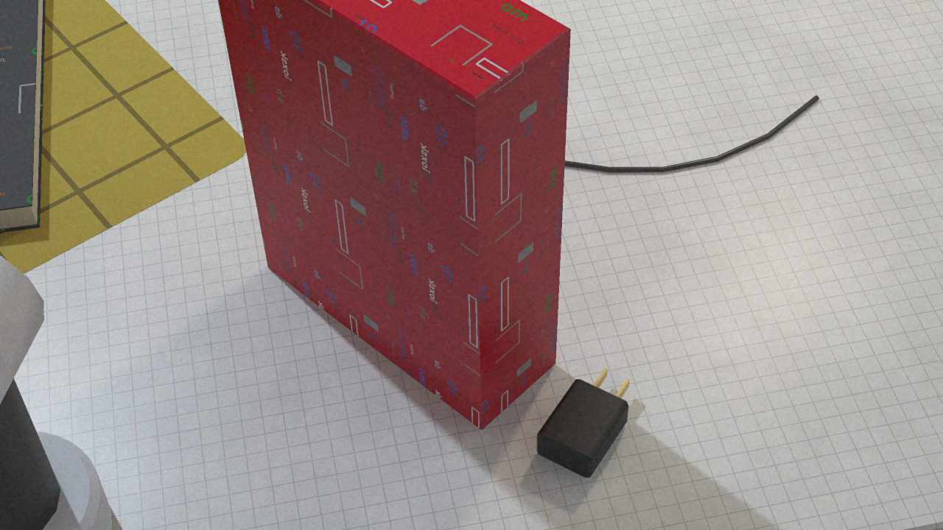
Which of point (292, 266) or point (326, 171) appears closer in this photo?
point (326, 171)

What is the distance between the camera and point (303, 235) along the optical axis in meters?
0.749

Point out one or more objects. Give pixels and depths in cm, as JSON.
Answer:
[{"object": "plug", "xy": [583, 426], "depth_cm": 71.2}]

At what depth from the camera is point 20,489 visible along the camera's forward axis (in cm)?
63.3

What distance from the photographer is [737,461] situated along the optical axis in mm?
719

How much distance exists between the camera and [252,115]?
709mm

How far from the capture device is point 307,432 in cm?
73.4

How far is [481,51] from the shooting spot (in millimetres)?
580

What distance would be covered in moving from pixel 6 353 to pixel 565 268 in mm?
327

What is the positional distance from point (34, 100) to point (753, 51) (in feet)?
1.450

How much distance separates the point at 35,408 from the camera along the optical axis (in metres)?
0.747

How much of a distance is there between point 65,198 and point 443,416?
26.9 centimetres

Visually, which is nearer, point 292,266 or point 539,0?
point 292,266

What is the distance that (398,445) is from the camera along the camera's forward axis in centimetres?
72.8

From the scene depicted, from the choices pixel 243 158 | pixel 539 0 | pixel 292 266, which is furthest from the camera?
pixel 539 0

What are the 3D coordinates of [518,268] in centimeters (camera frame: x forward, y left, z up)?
(66.8, -2.1, -0.2)

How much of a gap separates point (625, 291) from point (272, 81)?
234 millimetres

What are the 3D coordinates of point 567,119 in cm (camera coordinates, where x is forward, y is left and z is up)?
(88.1, -5.8, 8.8)
